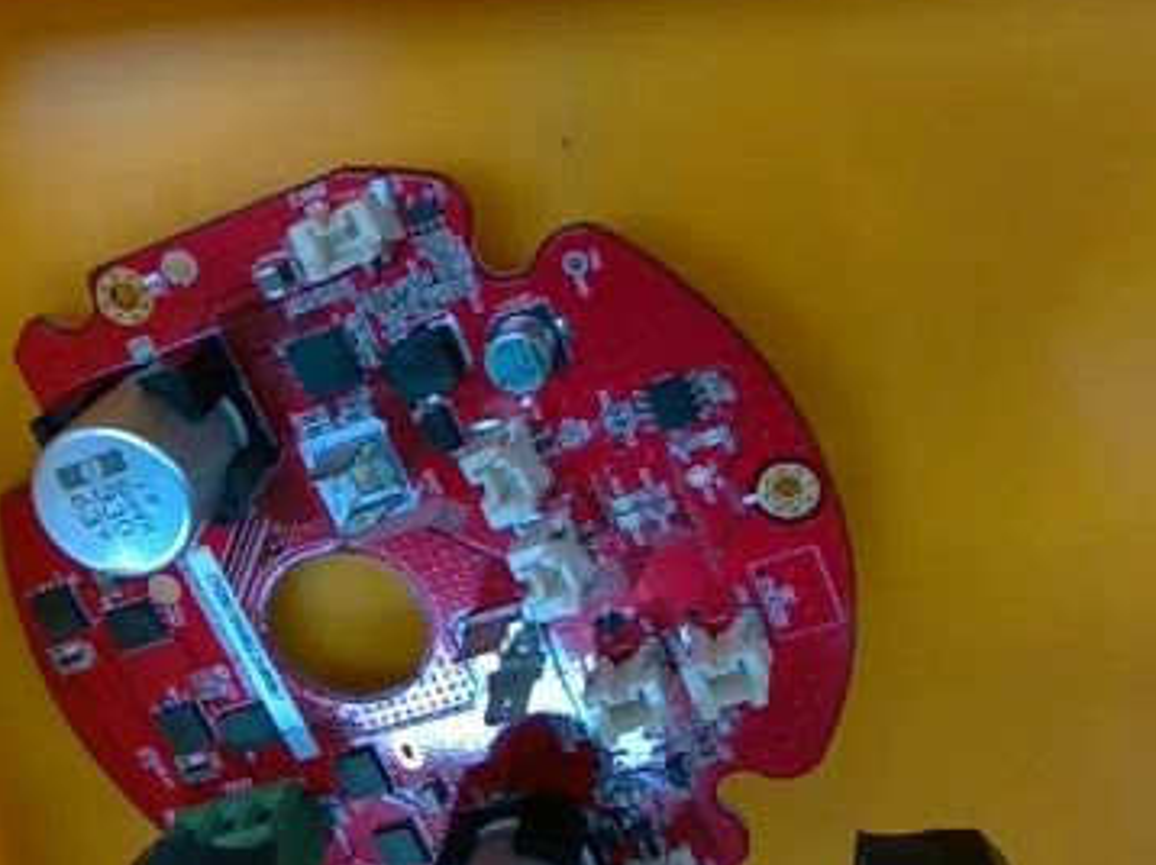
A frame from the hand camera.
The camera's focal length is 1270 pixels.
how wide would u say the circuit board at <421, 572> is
3.6 inches
